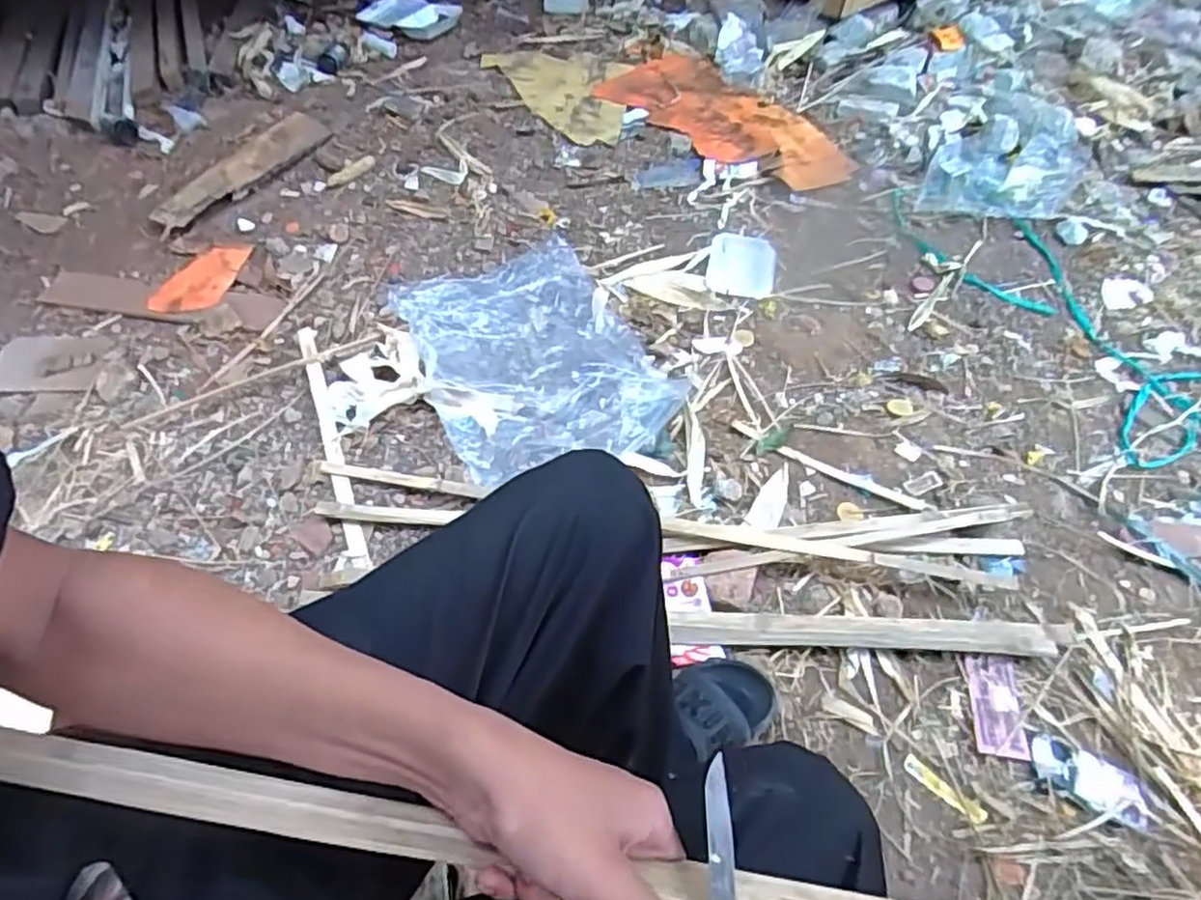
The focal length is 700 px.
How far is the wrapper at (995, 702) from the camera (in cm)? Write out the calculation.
Edge pixels: (986, 656), (1004, 758)
Actual span ~ 12.5 cm
Apparent span = sqrt((1004 - 986)**2 + (758 - 656)**2) = 104 px
Distance from the camera = focal length * actual span / apparent span = 700 * 12.5 / 104 = 84.1 cm
